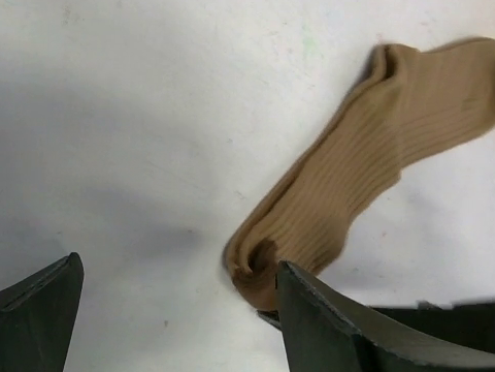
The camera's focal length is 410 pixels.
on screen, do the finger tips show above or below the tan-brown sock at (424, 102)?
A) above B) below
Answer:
B)
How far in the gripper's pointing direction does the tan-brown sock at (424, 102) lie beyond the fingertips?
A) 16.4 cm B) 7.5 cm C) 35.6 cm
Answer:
A)
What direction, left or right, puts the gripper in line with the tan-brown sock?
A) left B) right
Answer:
B)
